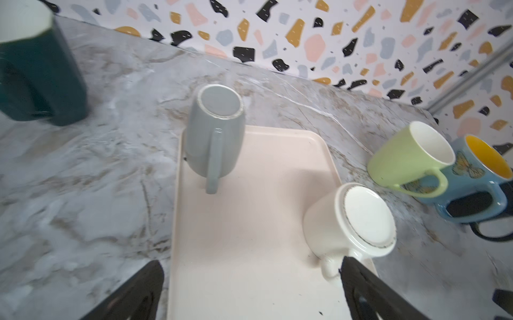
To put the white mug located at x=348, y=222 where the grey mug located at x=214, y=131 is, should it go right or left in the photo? left
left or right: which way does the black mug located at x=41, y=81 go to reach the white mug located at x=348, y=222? right
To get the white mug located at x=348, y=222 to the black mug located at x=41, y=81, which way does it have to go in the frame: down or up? up
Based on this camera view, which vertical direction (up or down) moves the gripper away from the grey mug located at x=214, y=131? down
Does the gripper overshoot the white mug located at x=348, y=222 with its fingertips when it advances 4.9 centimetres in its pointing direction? No.
